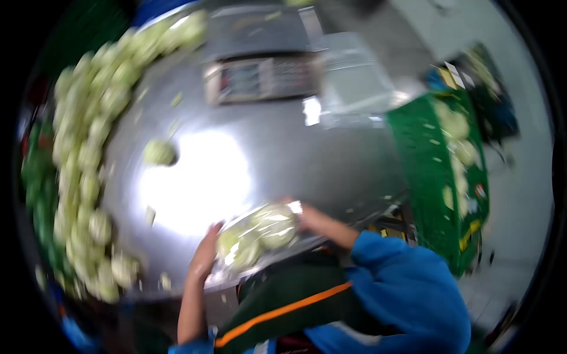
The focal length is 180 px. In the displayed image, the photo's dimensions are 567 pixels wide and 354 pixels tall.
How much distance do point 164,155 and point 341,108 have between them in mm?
559

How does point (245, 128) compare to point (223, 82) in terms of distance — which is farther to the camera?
point (245, 128)

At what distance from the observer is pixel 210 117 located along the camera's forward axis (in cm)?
48.3

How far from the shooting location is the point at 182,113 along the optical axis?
0.467 metres

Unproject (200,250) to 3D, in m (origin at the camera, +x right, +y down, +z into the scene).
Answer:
(-0.186, 0.157, 0.316)

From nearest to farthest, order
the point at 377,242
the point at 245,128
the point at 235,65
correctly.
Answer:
the point at 377,242, the point at 235,65, the point at 245,128

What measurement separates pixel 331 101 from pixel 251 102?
0.255 metres

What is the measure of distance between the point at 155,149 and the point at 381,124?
71.2cm

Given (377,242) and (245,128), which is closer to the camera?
(377,242)

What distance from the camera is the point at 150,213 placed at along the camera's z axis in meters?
0.420

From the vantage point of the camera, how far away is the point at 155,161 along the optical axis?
38.8cm

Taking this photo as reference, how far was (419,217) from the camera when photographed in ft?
1.796

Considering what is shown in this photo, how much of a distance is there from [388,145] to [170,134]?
0.732 metres

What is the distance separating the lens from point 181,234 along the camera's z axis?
47.9 centimetres

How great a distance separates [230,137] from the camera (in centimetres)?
51.0

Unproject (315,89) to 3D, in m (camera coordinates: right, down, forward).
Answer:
(0.075, -0.255, 0.504)

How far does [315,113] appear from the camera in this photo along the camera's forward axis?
0.532m

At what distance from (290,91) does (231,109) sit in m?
0.178

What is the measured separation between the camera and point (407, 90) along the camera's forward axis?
72.1cm

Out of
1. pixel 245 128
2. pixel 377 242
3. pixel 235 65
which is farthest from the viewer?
pixel 245 128

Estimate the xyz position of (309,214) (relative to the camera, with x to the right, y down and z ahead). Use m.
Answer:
(0.039, 0.087, 0.384)

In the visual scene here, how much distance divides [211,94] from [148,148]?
9.15 inches
